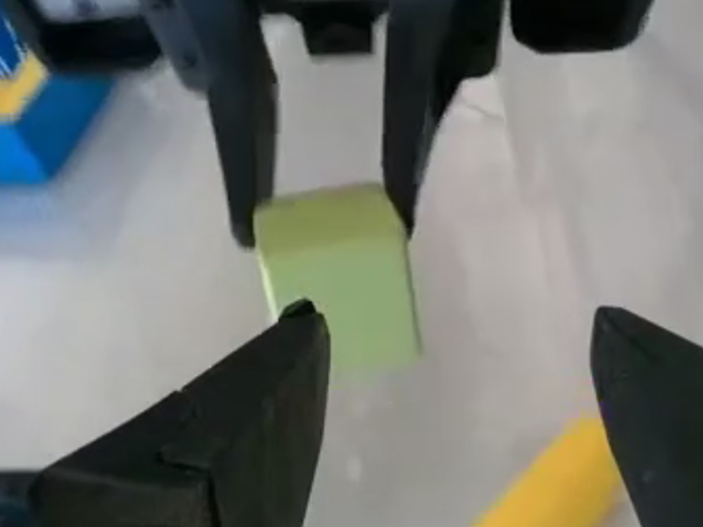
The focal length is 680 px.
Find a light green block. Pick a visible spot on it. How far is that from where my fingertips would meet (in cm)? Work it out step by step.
Where the fingertips would meet: at (464, 333), depth ~ 11.0 cm
Light green block: at (333, 243), depth ~ 13.6 cm
Ahead = object depth - fingertip depth = 13.6 - 11.0 = 2.6 cm
Right of the fingertips ~ -2.4 cm
Down from the fingertips ~ -1.3 cm
Total distance = sqrt(ahead**2 + right**2 + down**2) = sqrt(2.6**2 + (-2.4)**2 + (-1.3)**2) = 3.8 cm
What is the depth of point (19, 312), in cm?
35.2
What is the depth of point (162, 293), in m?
0.351
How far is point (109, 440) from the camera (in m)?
0.064
